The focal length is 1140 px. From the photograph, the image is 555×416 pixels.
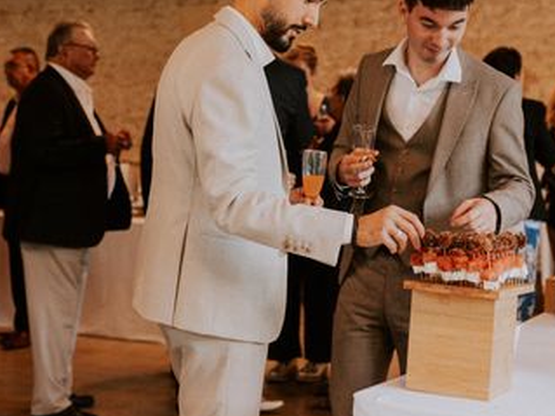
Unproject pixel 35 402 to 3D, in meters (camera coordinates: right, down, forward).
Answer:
(-1.12, 0.90, 5.31)

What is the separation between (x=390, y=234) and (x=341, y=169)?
1.32 feet

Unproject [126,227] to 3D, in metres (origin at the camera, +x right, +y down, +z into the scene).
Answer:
(-0.78, 0.10, 5.89)

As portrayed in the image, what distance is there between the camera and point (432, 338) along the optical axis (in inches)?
87.9

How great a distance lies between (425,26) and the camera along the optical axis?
2.77 metres

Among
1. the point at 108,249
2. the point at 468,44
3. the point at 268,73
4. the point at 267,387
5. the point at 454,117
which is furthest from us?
the point at 468,44

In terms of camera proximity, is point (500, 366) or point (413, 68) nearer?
point (500, 366)

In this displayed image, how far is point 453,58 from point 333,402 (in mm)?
930

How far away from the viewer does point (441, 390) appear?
7.30 feet

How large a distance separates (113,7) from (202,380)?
8.96 m

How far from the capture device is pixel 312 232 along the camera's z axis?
234 cm

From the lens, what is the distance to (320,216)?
234 centimetres

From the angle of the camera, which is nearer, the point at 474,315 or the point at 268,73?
the point at 474,315

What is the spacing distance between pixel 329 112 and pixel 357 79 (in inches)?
126

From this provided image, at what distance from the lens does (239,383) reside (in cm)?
251

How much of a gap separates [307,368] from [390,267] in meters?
3.50

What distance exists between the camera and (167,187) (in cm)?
254

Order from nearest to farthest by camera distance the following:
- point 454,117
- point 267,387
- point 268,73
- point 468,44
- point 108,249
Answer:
point 454,117 < point 268,73 < point 267,387 < point 108,249 < point 468,44

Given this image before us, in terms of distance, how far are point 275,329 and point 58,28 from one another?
9.91 ft

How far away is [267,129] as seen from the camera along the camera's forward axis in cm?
251

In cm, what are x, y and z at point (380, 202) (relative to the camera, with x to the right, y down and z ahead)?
(26, -1, 291)

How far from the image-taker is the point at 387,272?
112 inches

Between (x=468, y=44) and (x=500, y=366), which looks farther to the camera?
(x=468, y=44)
